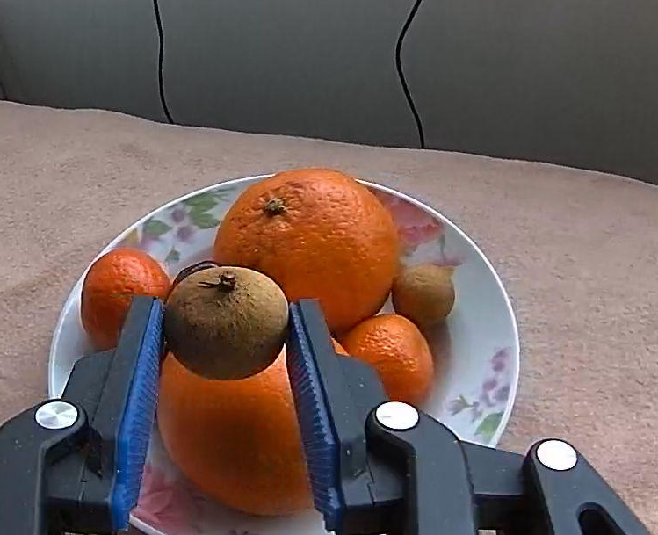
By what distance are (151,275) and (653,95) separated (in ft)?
1.404

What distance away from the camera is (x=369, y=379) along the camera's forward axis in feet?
0.315

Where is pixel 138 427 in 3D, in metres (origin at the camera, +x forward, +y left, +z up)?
(0.083, 0.030, -0.027)

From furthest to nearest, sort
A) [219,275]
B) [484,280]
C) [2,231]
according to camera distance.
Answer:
[2,231], [484,280], [219,275]

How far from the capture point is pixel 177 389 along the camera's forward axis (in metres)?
0.153

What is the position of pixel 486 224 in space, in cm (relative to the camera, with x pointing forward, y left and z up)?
(28.2, -8.5, 2.1)

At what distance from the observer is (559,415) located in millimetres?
207

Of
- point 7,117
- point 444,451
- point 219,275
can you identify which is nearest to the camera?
point 444,451

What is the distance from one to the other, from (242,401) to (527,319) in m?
0.153

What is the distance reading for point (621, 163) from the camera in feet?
1.459

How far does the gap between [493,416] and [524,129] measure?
334 millimetres

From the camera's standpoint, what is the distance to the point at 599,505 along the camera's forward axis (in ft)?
0.217

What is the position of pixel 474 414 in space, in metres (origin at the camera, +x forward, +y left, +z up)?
(0.183, -0.053, -0.052)

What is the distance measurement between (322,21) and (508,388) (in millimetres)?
339

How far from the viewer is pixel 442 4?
0.381 metres

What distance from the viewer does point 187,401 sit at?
149 millimetres

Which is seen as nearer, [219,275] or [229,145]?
[219,275]

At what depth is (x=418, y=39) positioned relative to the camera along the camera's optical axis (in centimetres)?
40.6

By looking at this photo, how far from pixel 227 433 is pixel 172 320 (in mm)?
45

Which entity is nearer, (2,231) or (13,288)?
(13,288)

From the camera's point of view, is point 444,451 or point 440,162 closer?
point 444,451

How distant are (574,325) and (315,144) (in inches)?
7.57

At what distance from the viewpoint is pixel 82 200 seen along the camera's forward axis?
0.972ft
